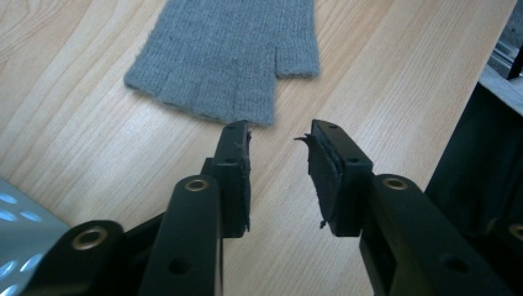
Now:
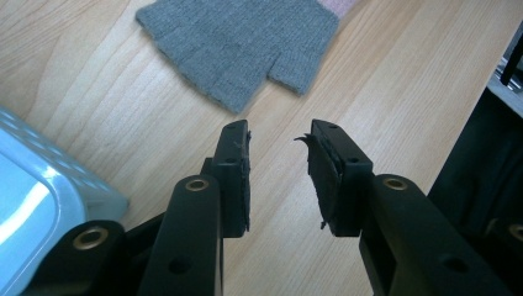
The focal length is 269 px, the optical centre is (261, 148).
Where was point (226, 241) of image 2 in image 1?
hidden
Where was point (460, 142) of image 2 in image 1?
[455, 142]
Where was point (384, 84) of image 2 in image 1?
[359, 84]
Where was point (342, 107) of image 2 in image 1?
[311, 112]
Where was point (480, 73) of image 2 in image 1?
[471, 63]
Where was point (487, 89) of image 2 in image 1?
[480, 82]
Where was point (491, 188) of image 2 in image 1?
[498, 192]
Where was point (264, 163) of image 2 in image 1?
hidden
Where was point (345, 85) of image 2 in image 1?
[314, 88]
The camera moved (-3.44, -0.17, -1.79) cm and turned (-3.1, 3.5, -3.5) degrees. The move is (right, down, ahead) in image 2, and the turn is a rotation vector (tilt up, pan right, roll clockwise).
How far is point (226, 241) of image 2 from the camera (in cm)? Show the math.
Same point in image 1: hidden, so can't triangulate
Depth by eye: about 16.2 cm
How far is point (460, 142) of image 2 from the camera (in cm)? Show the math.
Same point in image 1: (455, 142)
Lens distortion: small
Without the rotation = (455, 142) rotated by (3.1, -3.5, 3.5) degrees = (432, 139)
Parallax in x = 432 - 460 = -28 px
Pixels from centre = 432 - 261 = 171 px
Depth = (focal length * move right - pixels from centre * move ahead) / parallax = (269 * (-3.44) - 171 * (-1.79)) / (-28) = (-925.36 - (-306.09)) / (-28) = -619.27 / (-28) = 22.1 cm
